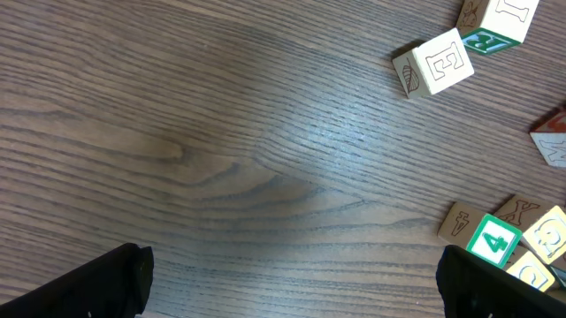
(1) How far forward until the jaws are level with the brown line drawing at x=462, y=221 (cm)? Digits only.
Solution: 8.8
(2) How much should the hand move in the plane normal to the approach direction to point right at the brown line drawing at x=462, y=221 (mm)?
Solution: right 124, then down 52
